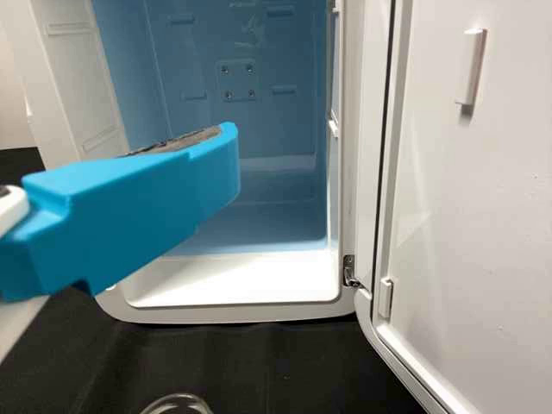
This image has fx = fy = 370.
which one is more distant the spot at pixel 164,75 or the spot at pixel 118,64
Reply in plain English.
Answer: The spot at pixel 164,75, I'd say.
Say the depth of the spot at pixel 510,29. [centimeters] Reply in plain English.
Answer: The depth is 16.7 cm.
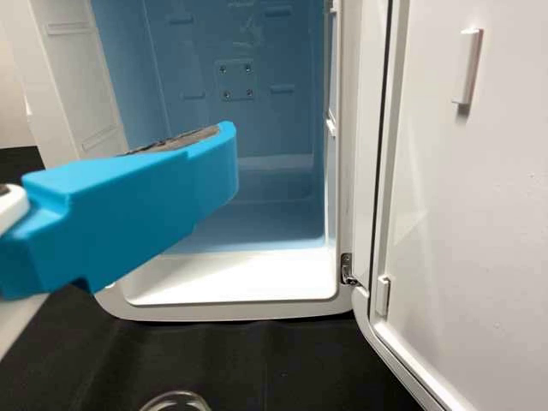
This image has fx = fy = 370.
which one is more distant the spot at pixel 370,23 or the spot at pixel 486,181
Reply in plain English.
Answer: The spot at pixel 370,23, I'd say.
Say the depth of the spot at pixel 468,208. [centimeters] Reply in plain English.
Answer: The depth is 20.7 cm.
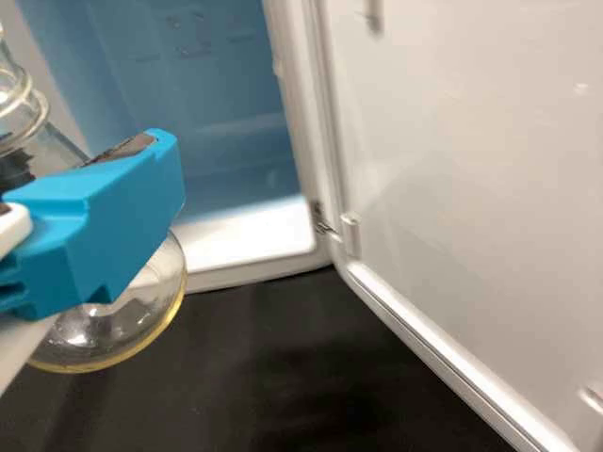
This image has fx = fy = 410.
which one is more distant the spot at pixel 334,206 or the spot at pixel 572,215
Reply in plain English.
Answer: The spot at pixel 334,206, I'd say.
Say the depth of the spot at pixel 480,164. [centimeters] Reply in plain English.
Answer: The depth is 17.8 cm.
